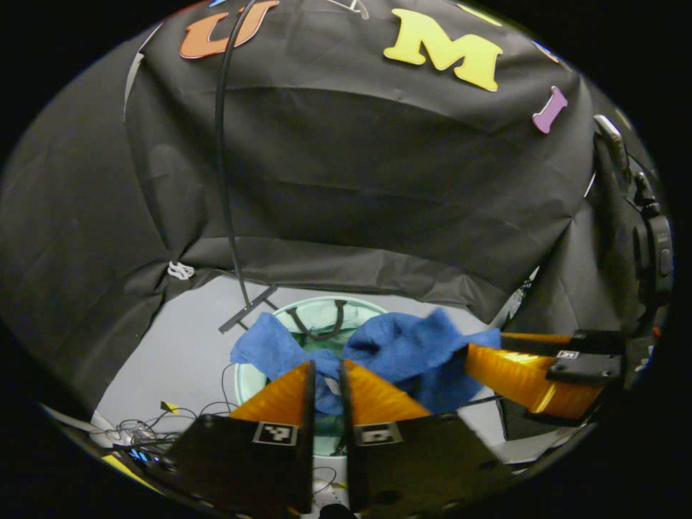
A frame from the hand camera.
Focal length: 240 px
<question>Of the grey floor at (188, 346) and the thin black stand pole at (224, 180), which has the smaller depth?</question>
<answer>Should be the thin black stand pole.</answer>
